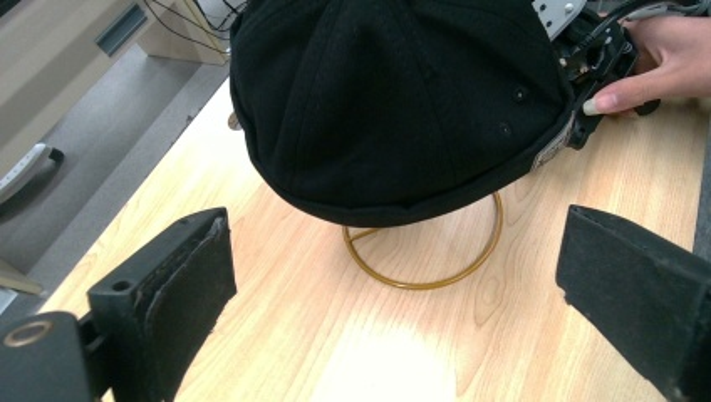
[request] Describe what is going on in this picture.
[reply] A black cloth cap is held above a light wooden table, with a hand gripping some black equipment at the upper right. Below it is a gold-coloured metal ring, and dark gripper fingers reach in from the left and right edges. Grey flooring and pale furniture can be seen at the upper left.
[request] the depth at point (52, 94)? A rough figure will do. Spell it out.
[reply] One hundred seventeen centimetres
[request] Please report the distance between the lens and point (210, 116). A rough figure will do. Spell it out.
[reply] Fifty-four centimetres
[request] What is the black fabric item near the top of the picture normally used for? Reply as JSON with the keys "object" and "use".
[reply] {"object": "cap", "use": "worn on the head, often to shade it from the sun"}
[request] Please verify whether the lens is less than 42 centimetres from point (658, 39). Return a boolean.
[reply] True
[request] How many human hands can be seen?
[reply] Just one
